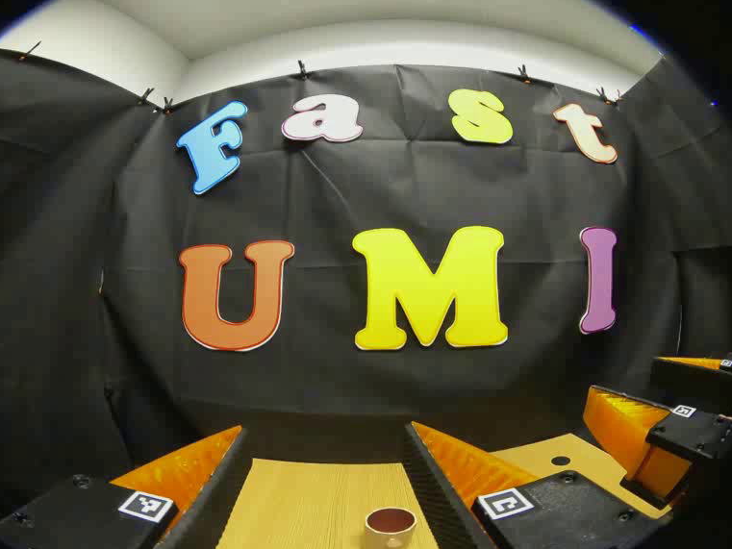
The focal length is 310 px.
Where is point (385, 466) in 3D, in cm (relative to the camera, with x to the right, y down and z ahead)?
(5.8, 49.0, 57.2)

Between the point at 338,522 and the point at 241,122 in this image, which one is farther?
the point at 241,122

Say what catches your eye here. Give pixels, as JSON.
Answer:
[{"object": "counter", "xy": [297, 547]}]

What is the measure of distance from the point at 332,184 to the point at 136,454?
973 millimetres

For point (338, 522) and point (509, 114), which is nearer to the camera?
point (338, 522)

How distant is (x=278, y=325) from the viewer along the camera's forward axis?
63.6cm

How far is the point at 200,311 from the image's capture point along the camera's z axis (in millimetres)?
630

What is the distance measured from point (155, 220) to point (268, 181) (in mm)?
331

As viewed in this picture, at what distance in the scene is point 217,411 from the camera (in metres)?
0.58

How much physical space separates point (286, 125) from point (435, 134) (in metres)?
0.40

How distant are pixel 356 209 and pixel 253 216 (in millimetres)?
244

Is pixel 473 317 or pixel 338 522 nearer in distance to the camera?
pixel 338 522

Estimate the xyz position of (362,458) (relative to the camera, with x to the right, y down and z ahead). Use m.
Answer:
(0.003, 0.475, 0.591)

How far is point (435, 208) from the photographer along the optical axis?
2.242 ft

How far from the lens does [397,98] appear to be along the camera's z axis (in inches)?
30.44

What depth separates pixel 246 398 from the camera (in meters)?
0.59

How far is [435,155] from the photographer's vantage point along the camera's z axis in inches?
28.43

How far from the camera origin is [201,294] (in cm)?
63.9
